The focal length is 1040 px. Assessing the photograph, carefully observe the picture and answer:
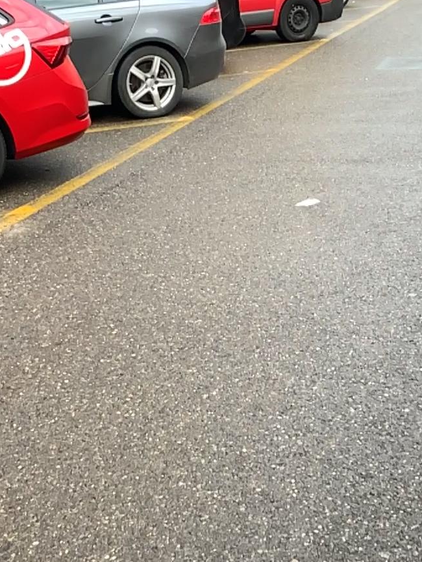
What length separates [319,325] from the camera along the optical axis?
4.23 meters

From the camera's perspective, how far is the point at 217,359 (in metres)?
3.95

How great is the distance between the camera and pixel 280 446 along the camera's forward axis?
3.24m

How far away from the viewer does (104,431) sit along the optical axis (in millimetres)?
3400

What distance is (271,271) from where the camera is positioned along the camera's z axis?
16.0ft
